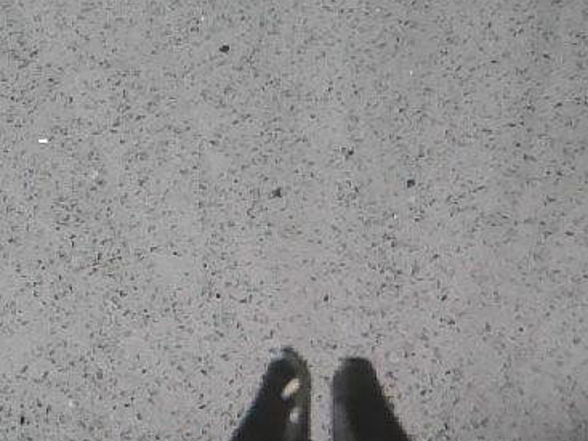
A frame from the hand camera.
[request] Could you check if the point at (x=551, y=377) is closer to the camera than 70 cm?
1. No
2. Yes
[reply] 2
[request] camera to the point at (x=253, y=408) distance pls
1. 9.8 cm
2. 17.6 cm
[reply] 1
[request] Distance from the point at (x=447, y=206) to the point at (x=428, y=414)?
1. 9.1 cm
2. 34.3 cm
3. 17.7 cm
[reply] 1
